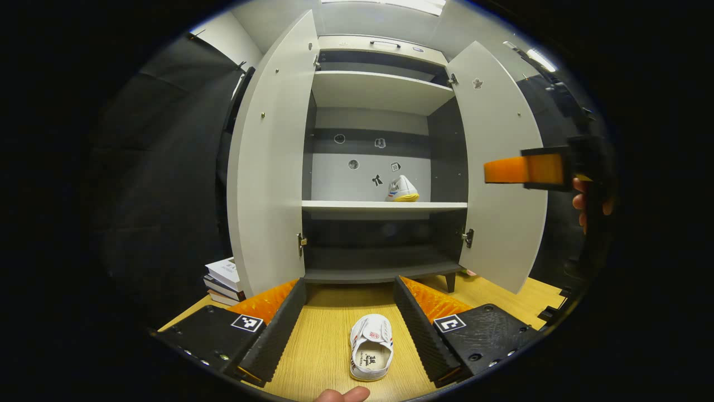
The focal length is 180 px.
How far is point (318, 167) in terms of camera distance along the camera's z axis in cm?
66.5

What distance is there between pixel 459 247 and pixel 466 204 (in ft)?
0.471

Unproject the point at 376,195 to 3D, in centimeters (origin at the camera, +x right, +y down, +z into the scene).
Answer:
(8.4, -3.8, 69.4)

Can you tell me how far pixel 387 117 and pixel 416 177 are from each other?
0.310 metres

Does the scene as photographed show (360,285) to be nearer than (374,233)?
Yes

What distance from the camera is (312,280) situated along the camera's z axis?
0.380 m

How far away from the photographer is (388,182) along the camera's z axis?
0.688 meters

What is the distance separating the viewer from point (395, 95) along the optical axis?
0.515 meters

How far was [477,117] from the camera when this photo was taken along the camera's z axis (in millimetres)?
342

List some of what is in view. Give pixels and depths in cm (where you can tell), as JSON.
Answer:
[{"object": "yellow sole", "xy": [406, 199], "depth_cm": 42.5}, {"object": "shoe cabinet", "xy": [385, 89], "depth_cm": 48.4}, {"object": "wooden table", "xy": [318, 346]}]

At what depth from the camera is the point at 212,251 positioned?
24.12 inches

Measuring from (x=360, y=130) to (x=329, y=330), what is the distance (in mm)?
749

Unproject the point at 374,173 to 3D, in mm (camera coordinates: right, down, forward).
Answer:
(77, -131, 680)

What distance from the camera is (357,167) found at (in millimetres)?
674

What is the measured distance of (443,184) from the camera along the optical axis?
581 mm

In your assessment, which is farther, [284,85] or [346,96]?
[346,96]

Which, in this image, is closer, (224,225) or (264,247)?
(264,247)

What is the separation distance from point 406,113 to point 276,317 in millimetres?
819
